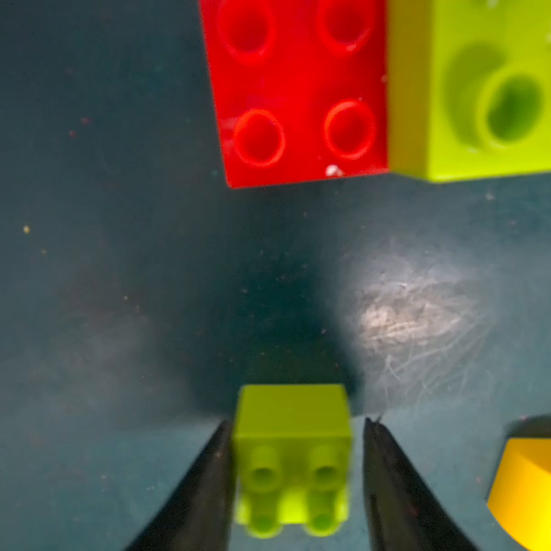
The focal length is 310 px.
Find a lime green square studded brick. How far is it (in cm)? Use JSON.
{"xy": [291, 439], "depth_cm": 7.4}
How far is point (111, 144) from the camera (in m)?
0.08
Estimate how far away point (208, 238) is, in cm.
8.4
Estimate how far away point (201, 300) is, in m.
0.09
